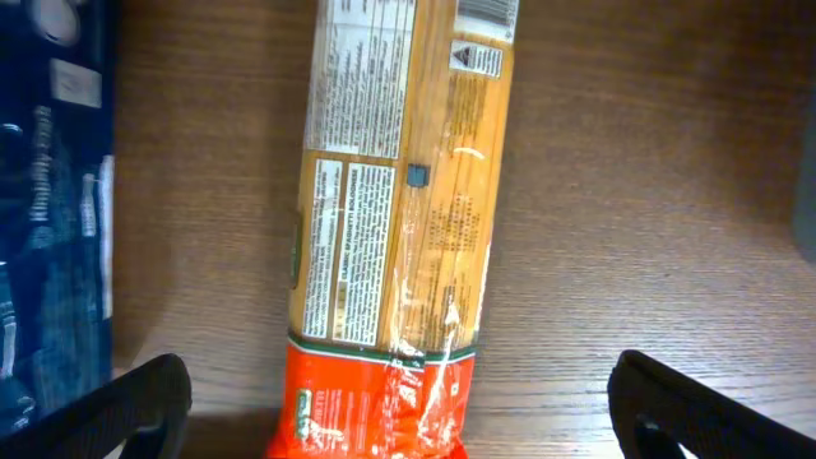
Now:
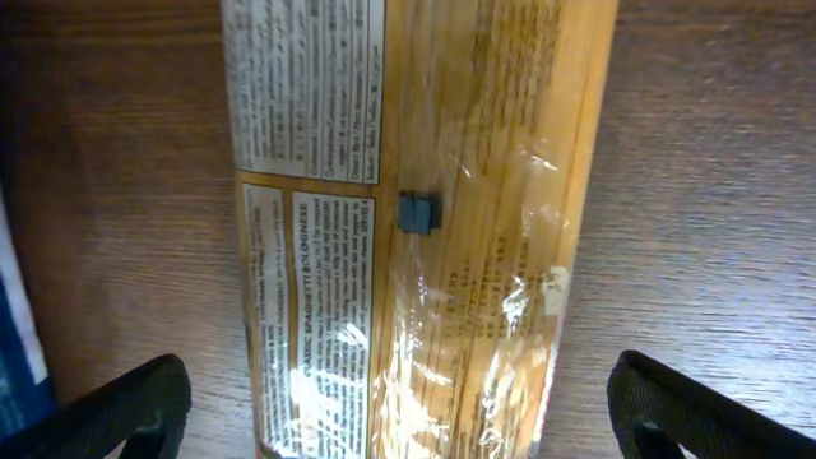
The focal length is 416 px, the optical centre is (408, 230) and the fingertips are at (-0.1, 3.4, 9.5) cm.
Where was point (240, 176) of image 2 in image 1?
[315, 154]
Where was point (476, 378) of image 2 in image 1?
[444, 276]
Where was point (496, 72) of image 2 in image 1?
[457, 108]
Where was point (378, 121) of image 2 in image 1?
[400, 127]
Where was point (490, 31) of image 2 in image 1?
[455, 90]
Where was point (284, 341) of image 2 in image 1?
[331, 256]
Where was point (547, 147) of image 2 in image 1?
[481, 147]
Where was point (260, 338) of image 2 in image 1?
[314, 256]
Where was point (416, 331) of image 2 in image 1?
[413, 244]
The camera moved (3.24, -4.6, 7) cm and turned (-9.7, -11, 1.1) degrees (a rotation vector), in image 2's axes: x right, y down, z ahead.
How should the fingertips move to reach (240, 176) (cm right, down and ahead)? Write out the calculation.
Match in image 1: (315, 154)
Lens distortion: small
Corrected for the turn = (315, 154) rotated by (9.7, 11, -1.1) degrees = (392, 82)
Shift in x = 392 - 240 = 152 px
Pixels from centre = 392 - 408 = -16 px
Depth = (focal length · move right - pixels from centre · move ahead) / shift = (416 · 3.24 - (-16) · 7) / 152 = (1347.84 - (-112)) / 152 = 1459.84 / 152 = 9.6 cm
Right of the camera = (x - centre x) · depth / focal length = (240 - 408) · 9.6 / 416 = -3.9 cm
Down from the camera = (y - centre y) · depth / focal length = (176 - 230) · 9.6 / 416 = -1.2 cm
Offset = (right, down, depth) - fingertips = (-3.9, -1.2, 9.6) - (-0.1, 3.4, 9.5) = (-3.8, -4.6, 0.1) cm
Would closing now pinch that exact spot? no
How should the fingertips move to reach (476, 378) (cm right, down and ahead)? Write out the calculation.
Match in image 1: (444, 276)
Lens distortion: small
Corrected for the turn = (444, 276) rotated by (9.7, 11, -1.1) degrees = (527, 204)
Shift in y = 204 - 378 = -174 px
Pixels from centre = 204 - 230 = -26 px
Depth = (focal length · move down - pixels from centre · move ahead) / shift = (416 · (-4.6) - (-26) · 7) / (-174) = (-1913.6 - (-182)) / (-174) = -1731.6 / (-174) = 10.0 cm
Right of the camera = (x - centre x) · depth / focal length = (476 - 408) · 10.0 / 416 = 1.6 cm
Down from the camera = (y - centre y) · depth / focal length = (378 - 230) · 10.0 / 416 = 3.6 cm
Offset = (right, down, depth) - fingertips = (1.6, 3.6, 10.0) - (-0.1, 3.4, 9.5) = (1.7, 0.2, 0.5) cm
Would closing now pinch that exact spot? yes
